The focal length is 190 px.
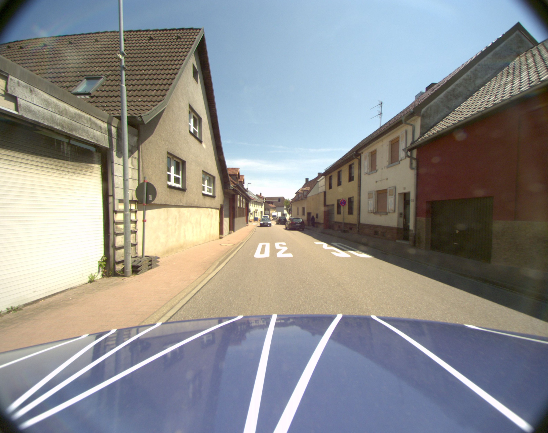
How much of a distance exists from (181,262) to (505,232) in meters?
10.1

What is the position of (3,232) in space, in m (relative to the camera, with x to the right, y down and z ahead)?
(-4.24, 0.21, 3.01)

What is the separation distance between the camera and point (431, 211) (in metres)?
8.37

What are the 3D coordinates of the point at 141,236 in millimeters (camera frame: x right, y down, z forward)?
(-3890, 524, 5618)

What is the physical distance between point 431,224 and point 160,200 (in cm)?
1082

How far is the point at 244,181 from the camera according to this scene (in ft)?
99.5

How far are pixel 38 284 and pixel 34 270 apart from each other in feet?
0.86

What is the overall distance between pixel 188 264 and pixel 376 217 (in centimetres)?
1123

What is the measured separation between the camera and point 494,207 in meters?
5.85

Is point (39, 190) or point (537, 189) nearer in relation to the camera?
point (39, 190)

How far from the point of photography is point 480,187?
629cm

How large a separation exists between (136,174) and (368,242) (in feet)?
37.8

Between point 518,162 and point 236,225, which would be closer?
point 518,162

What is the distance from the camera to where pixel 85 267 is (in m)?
4.17

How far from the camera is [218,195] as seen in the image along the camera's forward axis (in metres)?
12.0

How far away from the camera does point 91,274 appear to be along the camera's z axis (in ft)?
14.1

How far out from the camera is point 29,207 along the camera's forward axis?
330 cm

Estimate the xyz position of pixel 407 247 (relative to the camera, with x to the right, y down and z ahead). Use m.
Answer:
(6.52, 1.43, 9.48)

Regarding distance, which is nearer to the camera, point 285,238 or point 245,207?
point 285,238

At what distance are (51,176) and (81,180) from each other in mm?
502

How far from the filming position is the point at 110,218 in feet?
15.2

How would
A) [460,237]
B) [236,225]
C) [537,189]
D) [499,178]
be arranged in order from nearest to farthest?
1. [537,189]
2. [499,178]
3. [460,237]
4. [236,225]

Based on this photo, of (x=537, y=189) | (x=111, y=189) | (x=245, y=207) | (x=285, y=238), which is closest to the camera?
(x=111, y=189)
